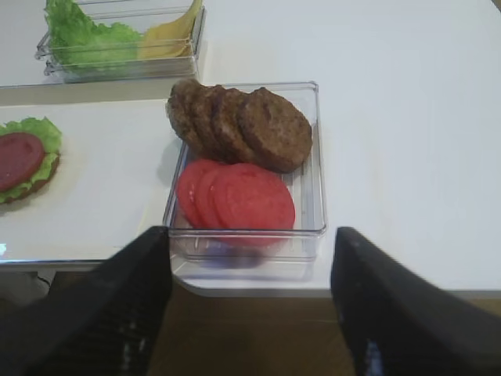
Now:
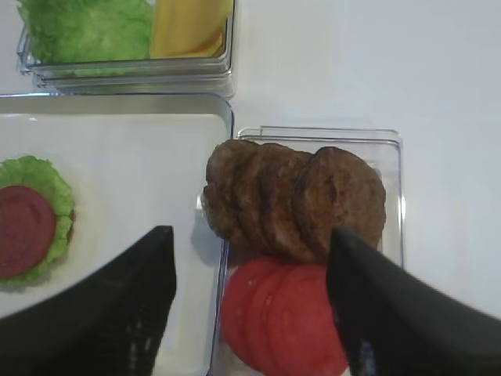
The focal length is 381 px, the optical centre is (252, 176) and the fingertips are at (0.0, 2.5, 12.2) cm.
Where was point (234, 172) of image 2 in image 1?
[192, 96]
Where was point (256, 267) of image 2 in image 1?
[206, 162]
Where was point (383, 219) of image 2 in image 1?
[310, 143]
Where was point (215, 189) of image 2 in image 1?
[177, 97]
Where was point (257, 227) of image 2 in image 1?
[208, 126]
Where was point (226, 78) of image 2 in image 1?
[192, 64]
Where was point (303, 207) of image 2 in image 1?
[243, 113]
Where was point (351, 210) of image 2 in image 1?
[283, 129]
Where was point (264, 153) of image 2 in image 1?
[216, 88]
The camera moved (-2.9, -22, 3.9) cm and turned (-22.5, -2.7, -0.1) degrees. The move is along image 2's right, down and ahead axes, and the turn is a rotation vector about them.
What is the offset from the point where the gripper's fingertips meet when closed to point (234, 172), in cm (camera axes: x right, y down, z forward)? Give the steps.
In image 1: (192, 96)
Lens distortion: small
Without the rotation = (192, 96) rotated by (22.5, 2.7, 0.1) degrees = (201, -83)
Parallax in y = -83 - 172 = -255 px
Pixels from centre = -83 - 176 = -259 px
Depth = (focal length × move down - pixels from centre × move ahead) / parallax = (381 × (-22) - (-259) × 3.9) / (-255) = (-8382 - (-1010.1)) / (-255) = -7371.9 / (-255) = 28.9 cm
Right of the camera = (x - centre x) × depth / focal length = (234 - 252) × 28.9 / 381 = -1.4 cm
Down from the camera = (y - centre y) × depth / focal length = (172 - 176) × 28.9 / 381 = -0.3 cm
Offset = (right, down, depth) - fingertips = (-1.4, -0.3, 28.9) - (0.0, 2.5, 12.2) = (-1.4, -2.8, 16.7) cm
Between the fingers? no
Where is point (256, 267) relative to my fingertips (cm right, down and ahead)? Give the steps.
In image 1: (206, 162)
Lens distortion: small
Without the rotation = (206, 162) rotated by (22.5, 2.7, 0.1) degrees = (221, 2)
Parallax in y = 2 - 267 = -265 px
Pixels from centre = 2 - 176 = -174 px
Depth = (focal length × move down - pixels from centre × move ahead) / parallax = (381 × (-22) - (-174) × 3.9) / (-265) = (-8382 - (-678.6)) / (-265) = -7703.4 / (-265) = 29.1 cm
Right of the camera = (x - centre x) × depth / focal length = (256 - 252) × 29.1 / 381 = 0.3 cm
Down from the camera = (y - centre y) × depth / focal length = (267 - 176) × 29.1 / 381 = 7.0 cm
Offset = (right, down, depth) - fingertips = (0.3, 7.0, 29.1) - (0.0, 2.5, 12.2) = (0.3, 4.5, 16.9) cm
Between the fingers? no
